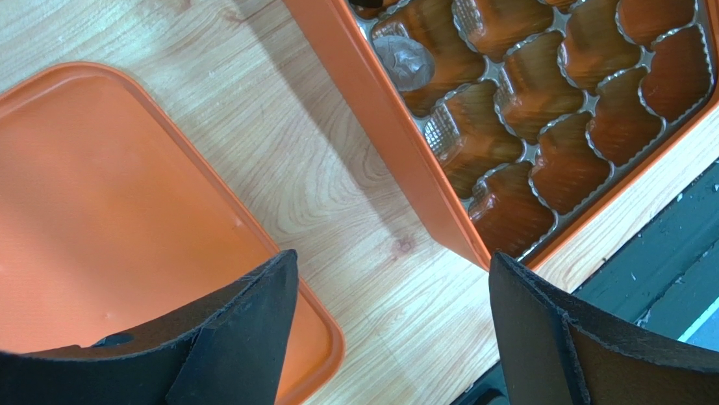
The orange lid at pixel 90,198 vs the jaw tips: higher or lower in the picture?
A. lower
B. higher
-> B
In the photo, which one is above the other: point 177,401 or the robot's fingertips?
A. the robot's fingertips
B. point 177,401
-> A
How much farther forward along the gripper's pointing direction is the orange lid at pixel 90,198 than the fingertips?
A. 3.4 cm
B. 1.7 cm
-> A
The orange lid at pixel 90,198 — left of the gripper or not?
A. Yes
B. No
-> A
